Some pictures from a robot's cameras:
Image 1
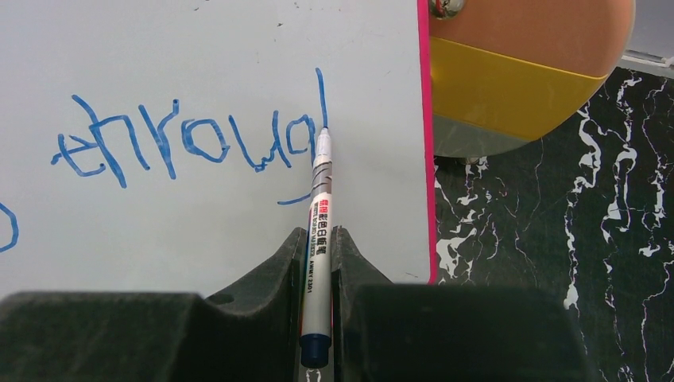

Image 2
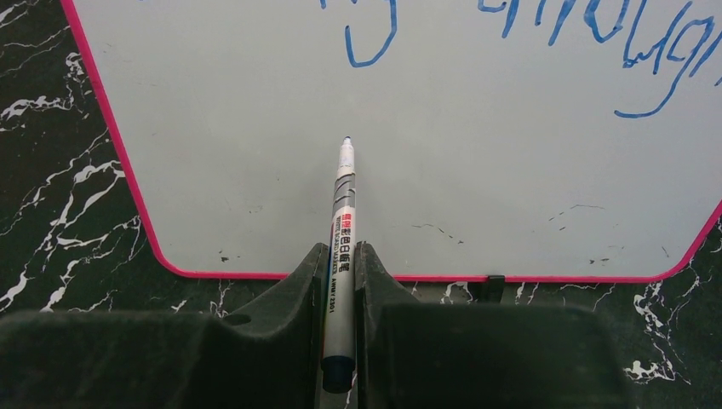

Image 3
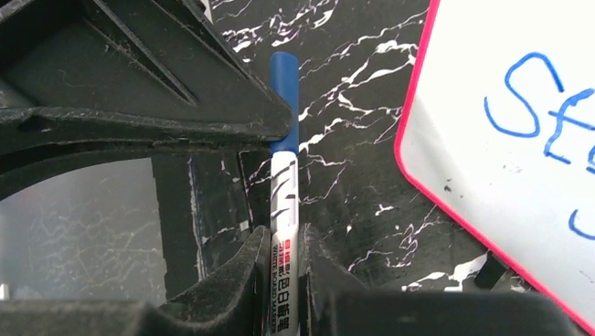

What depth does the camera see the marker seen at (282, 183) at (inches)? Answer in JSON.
{"value_in": 5.6}
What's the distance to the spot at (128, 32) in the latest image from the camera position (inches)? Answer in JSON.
{"value_in": 4.8}
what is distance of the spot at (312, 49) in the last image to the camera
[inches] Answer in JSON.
{"value_in": 17.0}
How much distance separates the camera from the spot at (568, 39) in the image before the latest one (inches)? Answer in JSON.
{"value_in": 7.8}
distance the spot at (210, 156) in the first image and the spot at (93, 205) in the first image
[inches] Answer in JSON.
{"value_in": 3.0}
